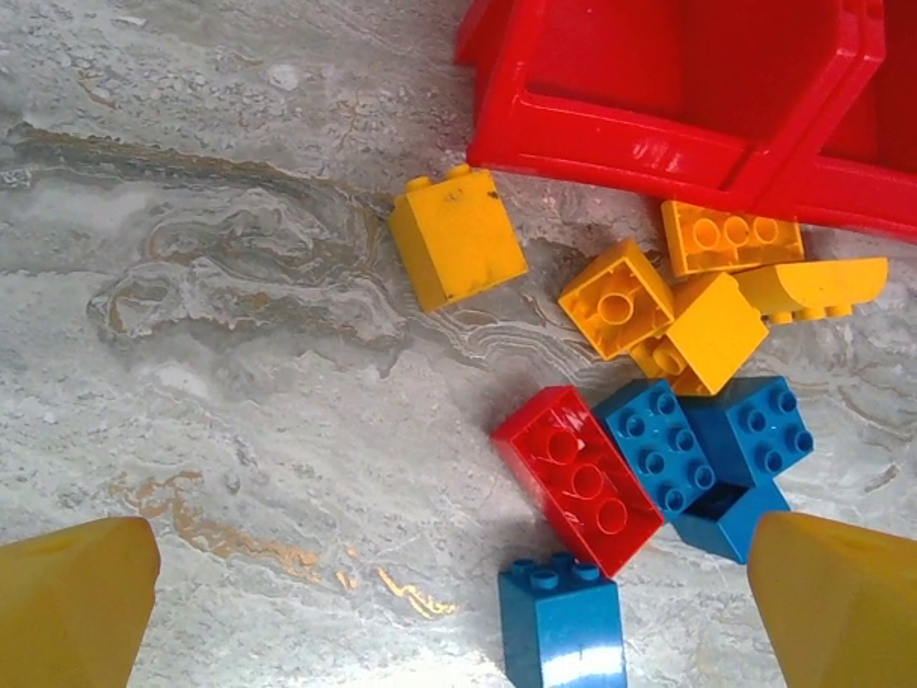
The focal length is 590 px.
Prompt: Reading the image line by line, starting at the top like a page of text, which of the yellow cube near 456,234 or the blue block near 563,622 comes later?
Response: The blue block.

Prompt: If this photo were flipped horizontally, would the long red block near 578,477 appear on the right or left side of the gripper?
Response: Left.

